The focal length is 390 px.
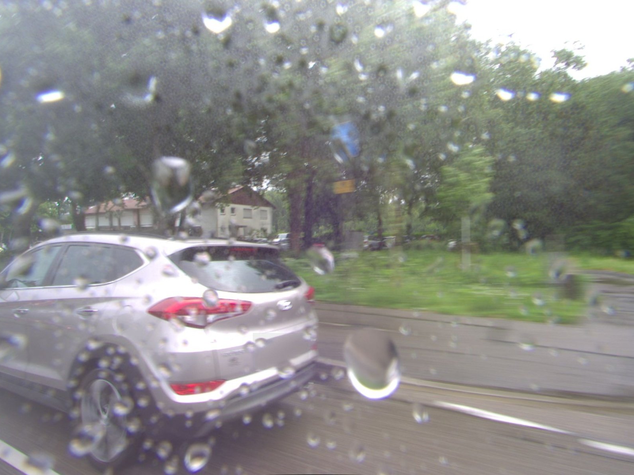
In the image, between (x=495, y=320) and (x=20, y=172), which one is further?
(x=20, y=172)

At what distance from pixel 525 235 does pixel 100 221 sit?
67550 millimetres

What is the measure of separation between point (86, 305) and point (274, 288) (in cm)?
144

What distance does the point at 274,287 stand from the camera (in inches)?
102

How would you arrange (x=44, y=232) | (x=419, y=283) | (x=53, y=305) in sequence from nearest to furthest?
1. (x=53, y=305)
2. (x=419, y=283)
3. (x=44, y=232)

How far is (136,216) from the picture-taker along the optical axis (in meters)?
62.4

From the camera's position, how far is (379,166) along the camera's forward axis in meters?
16.8

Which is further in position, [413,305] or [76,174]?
[76,174]

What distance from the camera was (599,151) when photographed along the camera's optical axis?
72.7ft

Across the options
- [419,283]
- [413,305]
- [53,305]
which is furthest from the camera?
[419,283]

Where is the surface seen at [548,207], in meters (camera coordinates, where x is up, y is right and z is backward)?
(1.76, 14.16, -24.04)

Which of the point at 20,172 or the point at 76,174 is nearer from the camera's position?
the point at 76,174

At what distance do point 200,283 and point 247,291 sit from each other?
1.01 ft

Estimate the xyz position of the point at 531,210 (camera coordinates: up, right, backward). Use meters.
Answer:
(1.57, 13.18, -24.05)

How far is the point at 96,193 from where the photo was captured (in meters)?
15.6

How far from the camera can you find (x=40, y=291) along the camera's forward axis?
335cm

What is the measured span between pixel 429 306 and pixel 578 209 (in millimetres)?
19699

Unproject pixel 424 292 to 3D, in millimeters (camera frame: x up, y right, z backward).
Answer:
(-1243, 2501, -9082)

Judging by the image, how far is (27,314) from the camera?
323 cm

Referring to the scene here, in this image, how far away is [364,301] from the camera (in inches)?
350

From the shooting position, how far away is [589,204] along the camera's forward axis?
21.6 metres

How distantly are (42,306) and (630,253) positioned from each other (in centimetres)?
2540

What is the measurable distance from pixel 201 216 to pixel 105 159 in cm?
3641
